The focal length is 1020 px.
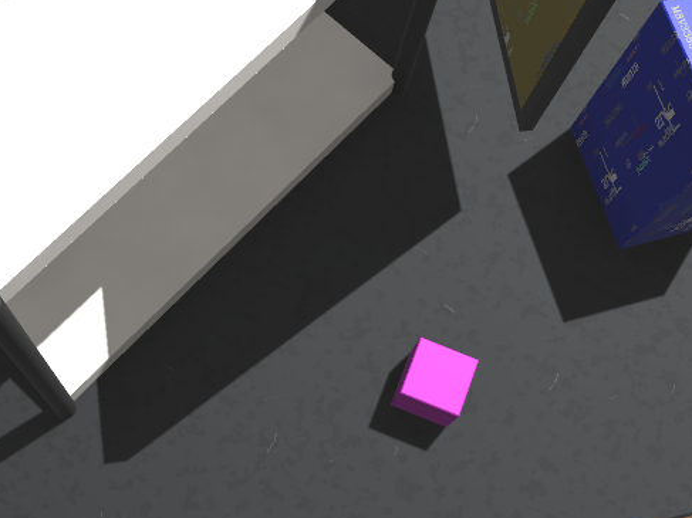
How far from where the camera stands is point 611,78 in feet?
2.09

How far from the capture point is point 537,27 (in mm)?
566

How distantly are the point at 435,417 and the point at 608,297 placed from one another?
0.14 metres

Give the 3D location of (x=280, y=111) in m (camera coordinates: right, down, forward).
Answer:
(-0.043, -0.097, 0.669)

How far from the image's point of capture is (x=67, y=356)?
599 millimetres

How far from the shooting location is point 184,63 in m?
0.44

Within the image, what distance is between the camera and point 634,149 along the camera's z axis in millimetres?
631

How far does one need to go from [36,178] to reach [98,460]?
0.776ft

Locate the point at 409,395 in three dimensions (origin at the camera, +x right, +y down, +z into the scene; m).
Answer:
(0.037, 0.079, 0.595)

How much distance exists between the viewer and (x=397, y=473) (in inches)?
24.21

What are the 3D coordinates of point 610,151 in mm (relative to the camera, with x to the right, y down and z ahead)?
(166, -68, 661)

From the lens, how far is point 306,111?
0.67 metres

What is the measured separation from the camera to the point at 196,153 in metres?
0.65

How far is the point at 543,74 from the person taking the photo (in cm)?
56.7
